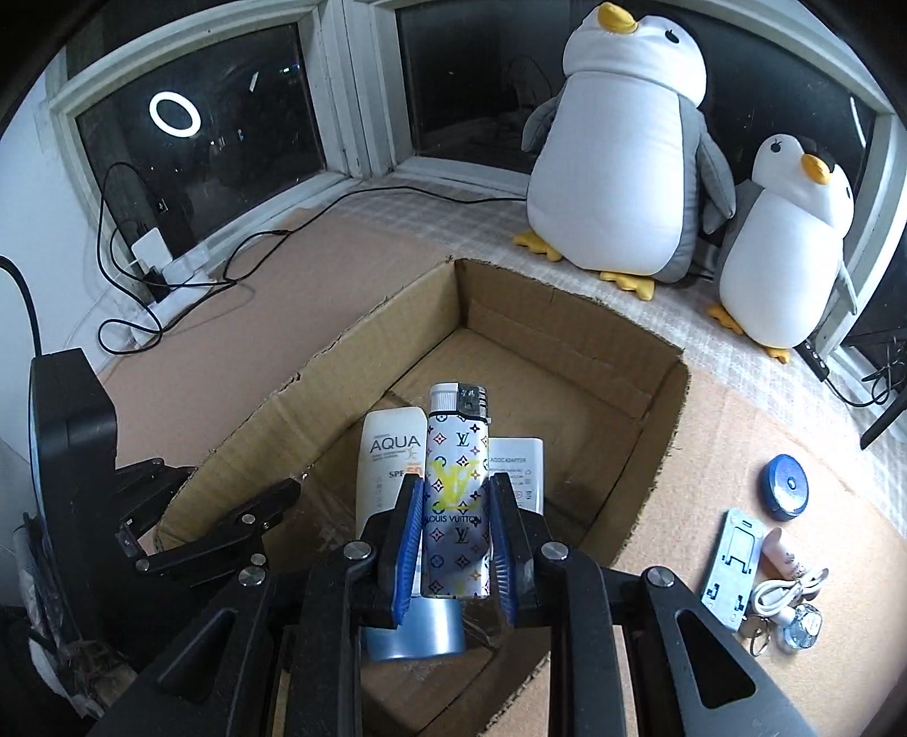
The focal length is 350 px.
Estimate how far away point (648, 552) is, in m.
0.163
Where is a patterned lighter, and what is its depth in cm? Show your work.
Position in the image: (454, 533)
Endpoints: (424, 490), (482, 490)
Apparent size = 482 - 424 = 58 px
Physical size ~ 1.9 cm
Distance from the camera = focal length * physical size / apparent size = 350 * 1.9 / 58 = 11.5 cm
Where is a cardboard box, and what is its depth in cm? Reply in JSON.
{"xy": [574, 377], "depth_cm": 22.2}
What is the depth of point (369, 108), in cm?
40.2
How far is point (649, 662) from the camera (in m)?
0.046
